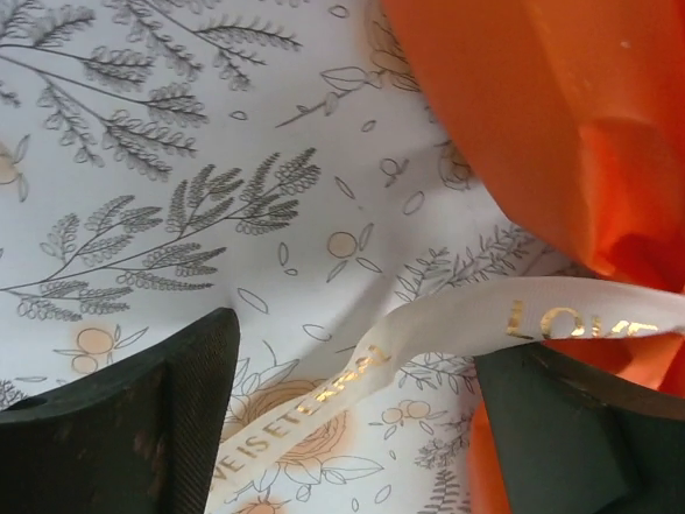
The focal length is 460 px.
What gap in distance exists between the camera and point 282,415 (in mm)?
169

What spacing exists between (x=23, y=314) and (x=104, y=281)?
0.098 feet

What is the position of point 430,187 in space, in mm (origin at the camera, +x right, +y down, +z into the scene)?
(27, -21, 139)

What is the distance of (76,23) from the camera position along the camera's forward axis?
4.51 inches

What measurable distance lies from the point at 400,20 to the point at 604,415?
0.09 meters

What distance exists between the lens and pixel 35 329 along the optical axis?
0.15 metres

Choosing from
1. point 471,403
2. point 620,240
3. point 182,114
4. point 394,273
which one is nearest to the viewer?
point 620,240

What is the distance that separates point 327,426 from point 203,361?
79 millimetres

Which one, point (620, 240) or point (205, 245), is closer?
point (620, 240)

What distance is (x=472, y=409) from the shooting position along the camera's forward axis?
18.0 cm

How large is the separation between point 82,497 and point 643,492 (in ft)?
0.26

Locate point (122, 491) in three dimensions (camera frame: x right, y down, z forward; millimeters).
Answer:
(-37, 40, 77)

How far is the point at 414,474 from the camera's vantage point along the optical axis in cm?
19.4

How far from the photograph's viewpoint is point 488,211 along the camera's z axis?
5.66 inches

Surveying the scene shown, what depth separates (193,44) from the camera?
11.8 cm

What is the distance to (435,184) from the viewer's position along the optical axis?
139 millimetres

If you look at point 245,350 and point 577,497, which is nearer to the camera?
point 577,497
